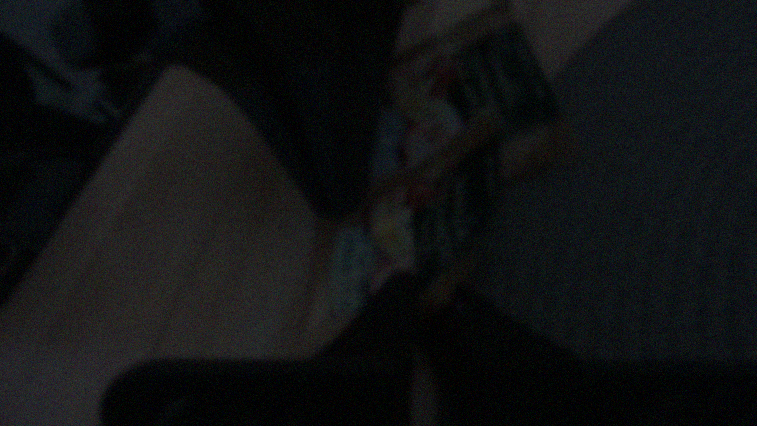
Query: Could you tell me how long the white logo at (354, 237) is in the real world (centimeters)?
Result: approximately 2.9 cm
